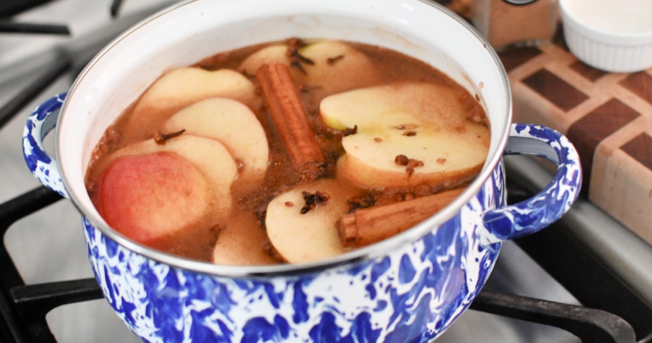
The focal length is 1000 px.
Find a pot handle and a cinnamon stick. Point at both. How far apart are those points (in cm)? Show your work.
Pot handle: pixel (549, 194), depth ≈ 44.7 cm
Cinnamon stick: pixel (390, 218), depth ≈ 47.1 cm
Difference in the image plane ≈ 7.0 cm
Depth difference = 47.1 - 44.7 = 2.4 cm
Straight-line distance = √(difference in the image plane² + depth difference²) = √(7.0² + 2.4²) = 7.4 cm
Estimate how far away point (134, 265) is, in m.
0.450
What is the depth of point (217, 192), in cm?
51.4
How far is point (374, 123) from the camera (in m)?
0.539
